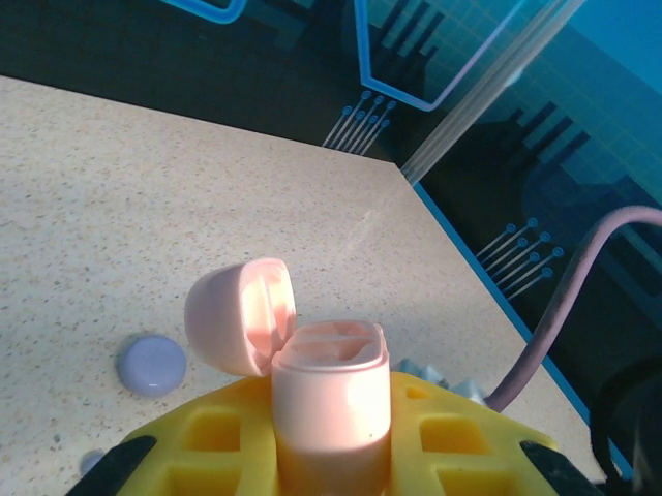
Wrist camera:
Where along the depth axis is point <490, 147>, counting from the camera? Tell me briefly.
From the lens, point <490, 147> is about 84.2 cm away.
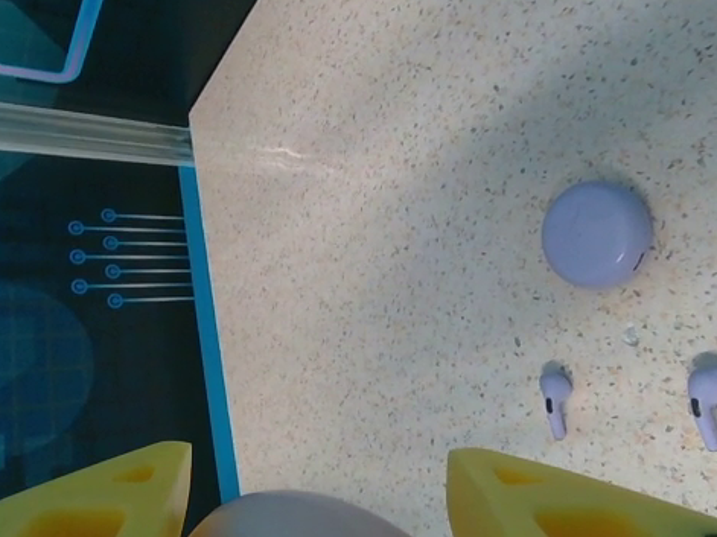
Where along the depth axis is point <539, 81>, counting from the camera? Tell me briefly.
From the lens, point <539, 81> is about 31.6 cm away.
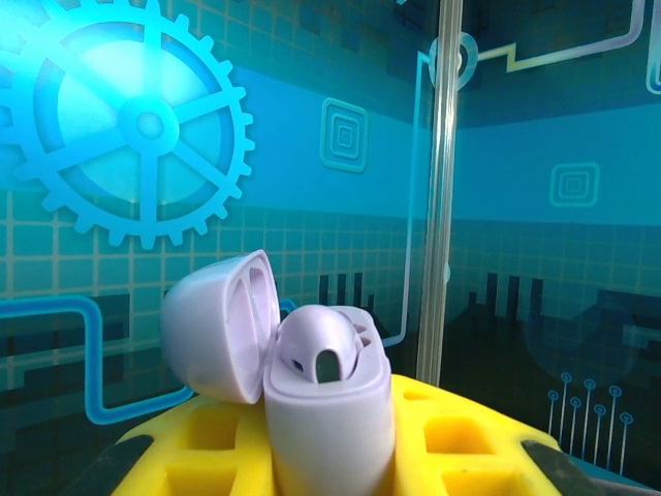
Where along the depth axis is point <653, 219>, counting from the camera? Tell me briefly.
From the lens, point <653, 219> is about 62.5 cm away.
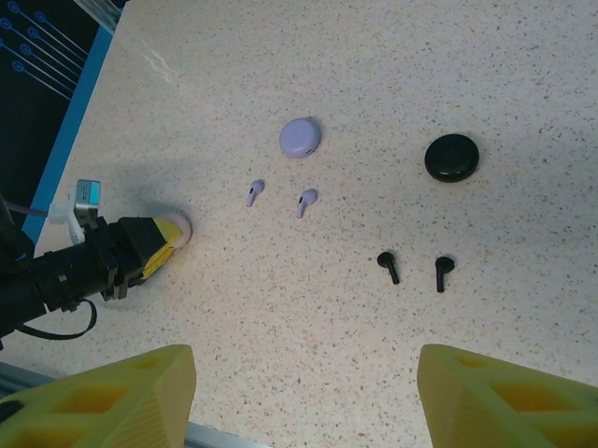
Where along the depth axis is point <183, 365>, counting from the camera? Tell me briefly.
From the lens, point <183, 365> is about 8.6 cm away.
